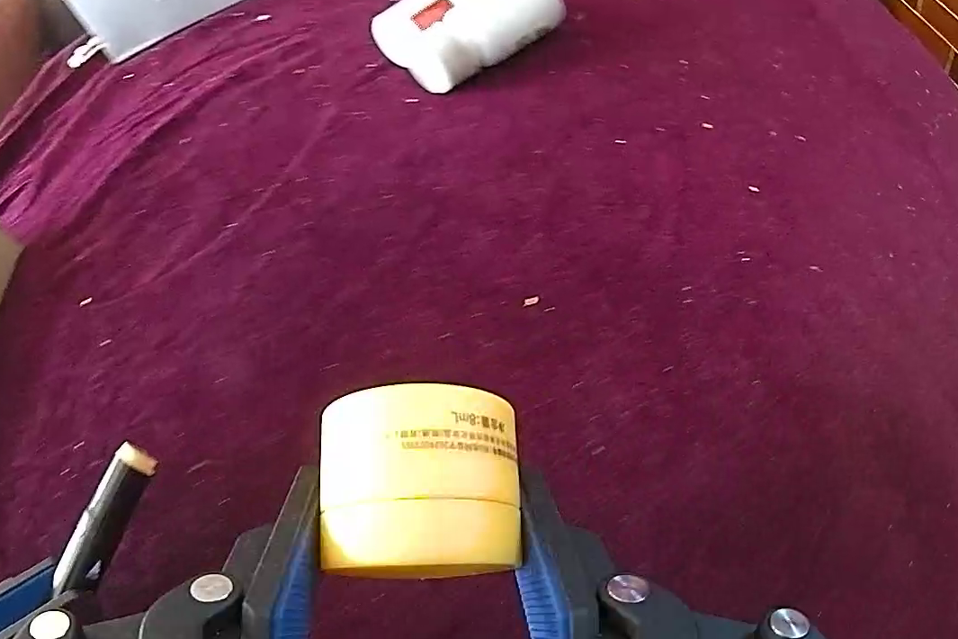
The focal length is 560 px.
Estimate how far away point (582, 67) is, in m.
0.224
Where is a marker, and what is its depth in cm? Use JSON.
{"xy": [111, 511], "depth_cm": 15.2}
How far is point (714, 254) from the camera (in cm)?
16.1
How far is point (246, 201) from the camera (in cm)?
25.0
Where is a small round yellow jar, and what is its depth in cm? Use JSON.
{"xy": [422, 475], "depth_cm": 9.6}
